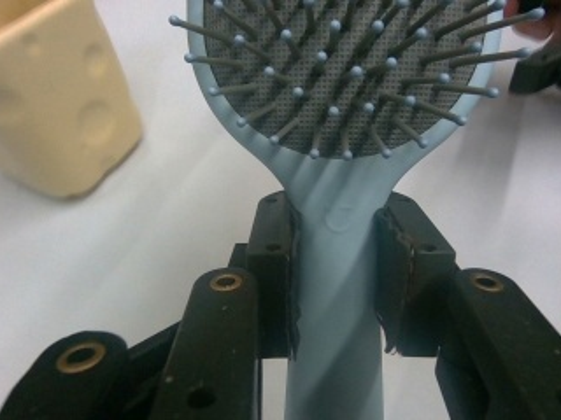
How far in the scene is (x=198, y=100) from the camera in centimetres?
31.2

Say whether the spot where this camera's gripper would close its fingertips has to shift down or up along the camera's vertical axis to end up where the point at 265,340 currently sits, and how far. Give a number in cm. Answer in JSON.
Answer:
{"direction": "down", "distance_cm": 2.0}

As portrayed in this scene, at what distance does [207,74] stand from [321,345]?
2.72 inches

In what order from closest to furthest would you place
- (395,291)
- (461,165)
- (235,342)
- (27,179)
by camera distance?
(235,342)
(395,291)
(27,179)
(461,165)

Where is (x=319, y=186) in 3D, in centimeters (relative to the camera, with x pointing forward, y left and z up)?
(9.0, -0.9, 0.6)

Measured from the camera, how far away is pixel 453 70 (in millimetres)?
80

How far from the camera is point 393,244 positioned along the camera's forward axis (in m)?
0.082

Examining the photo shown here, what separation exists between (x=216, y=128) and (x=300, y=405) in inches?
9.25

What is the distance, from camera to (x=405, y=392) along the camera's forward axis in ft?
0.641

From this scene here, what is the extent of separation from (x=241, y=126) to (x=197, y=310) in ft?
0.137

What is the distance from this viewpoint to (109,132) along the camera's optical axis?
0.246 m

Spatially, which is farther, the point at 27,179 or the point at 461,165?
the point at 461,165

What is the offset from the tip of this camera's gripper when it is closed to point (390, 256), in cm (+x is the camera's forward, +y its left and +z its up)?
(-2.9, -1.0, -0.3)

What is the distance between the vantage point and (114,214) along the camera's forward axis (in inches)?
10.02

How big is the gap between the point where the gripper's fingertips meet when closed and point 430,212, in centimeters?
16.6

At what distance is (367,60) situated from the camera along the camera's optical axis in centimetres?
8.1

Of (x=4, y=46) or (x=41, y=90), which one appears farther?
(x=41, y=90)

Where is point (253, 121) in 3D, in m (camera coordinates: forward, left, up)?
(0.086, 0.006, 0.020)

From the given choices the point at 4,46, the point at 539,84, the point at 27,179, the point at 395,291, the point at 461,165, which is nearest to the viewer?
the point at 395,291

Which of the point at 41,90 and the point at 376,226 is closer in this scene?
the point at 376,226

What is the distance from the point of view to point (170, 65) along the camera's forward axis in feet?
1.104

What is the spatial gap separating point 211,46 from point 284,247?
47 millimetres

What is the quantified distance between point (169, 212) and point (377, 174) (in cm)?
19.3

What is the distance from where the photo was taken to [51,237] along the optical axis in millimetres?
245

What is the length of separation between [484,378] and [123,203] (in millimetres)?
246

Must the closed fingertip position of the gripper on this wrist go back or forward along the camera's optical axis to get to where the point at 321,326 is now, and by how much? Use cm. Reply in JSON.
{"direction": "back", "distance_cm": 2.0}

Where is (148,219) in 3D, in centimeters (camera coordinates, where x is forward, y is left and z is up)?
(25.2, 8.6, -0.6)
